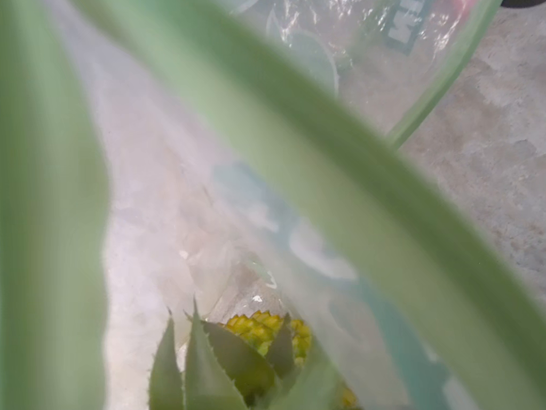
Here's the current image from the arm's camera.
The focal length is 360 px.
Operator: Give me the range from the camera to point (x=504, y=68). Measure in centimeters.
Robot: 38.5
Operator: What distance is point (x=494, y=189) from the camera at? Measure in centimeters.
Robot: 34.5
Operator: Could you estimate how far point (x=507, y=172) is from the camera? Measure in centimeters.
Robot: 35.1
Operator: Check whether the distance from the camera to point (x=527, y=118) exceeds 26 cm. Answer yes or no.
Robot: Yes
